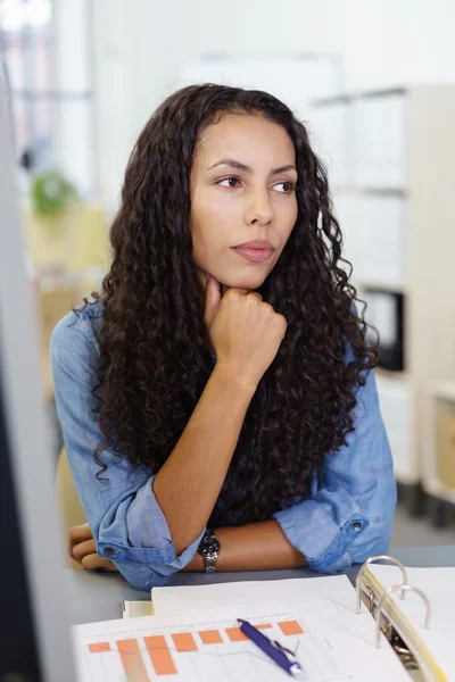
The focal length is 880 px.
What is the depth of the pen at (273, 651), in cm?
85.0
